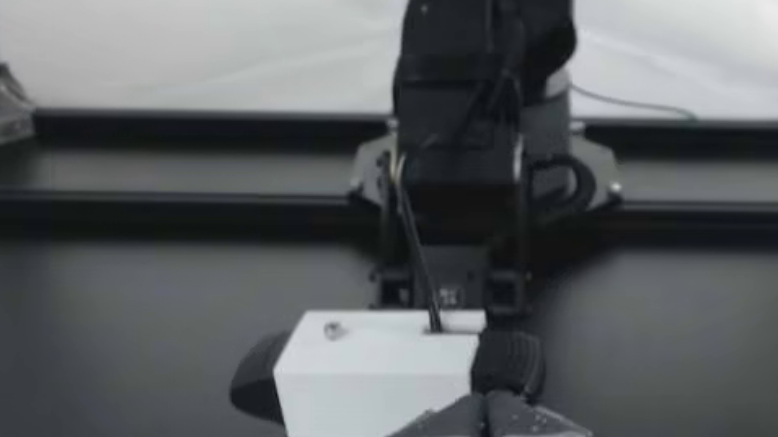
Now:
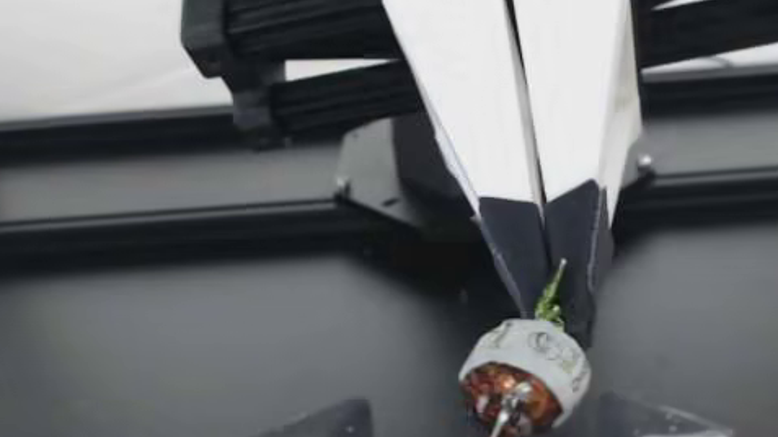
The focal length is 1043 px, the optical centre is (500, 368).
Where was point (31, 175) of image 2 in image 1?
[77, 155]
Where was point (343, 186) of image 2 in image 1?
[356, 187]
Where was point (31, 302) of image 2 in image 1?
[80, 259]
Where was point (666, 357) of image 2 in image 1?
[617, 343]
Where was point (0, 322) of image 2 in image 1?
[53, 272]
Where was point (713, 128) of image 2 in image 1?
[676, 168]
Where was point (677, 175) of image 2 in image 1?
[642, 202]
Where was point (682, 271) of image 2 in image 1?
[637, 279]
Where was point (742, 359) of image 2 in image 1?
[680, 349]
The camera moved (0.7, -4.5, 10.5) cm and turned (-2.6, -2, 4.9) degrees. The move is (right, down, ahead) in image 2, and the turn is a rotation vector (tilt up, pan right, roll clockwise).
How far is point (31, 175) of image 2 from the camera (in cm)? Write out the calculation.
Same point in image 1: (77, 155)
Lens distortion: small
Corrected for the turn = (77, 155) rotated by (2.6, 2, -4.9) degrees = (97, 144)
Disparity in x = 97 - 31 = 66 px
Pixels from centre = 97 - 500 = -403 px
Depth = (focal length * move right - pixels from centre * move ahead) / disparity = (1043 * 0.7 - (-403) * 10.5) / 66 = (730.1 - (-4231.5)) / 66 = 4961.6 / 66 = 75.2 cm
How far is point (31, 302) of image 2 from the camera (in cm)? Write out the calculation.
Same point in image 1: (80, 259)
Lens distortion: small
Corrected for the turn = (80, 259) rotated by (2.6, 2, -4.9) degrees = (110, 247)
Disparity in x = 110 - 31 = 79 px
Pixels from centre = 110 - 500 = -390 px
Depth = (focal length * move right - pixels from centre * move ahead) / disparity = (1043 * 0.7 - (-390) * 10.5) / 79 = (730.1 - (-4095)) / 79 = 4825.1 / 79 = 61.1 cm
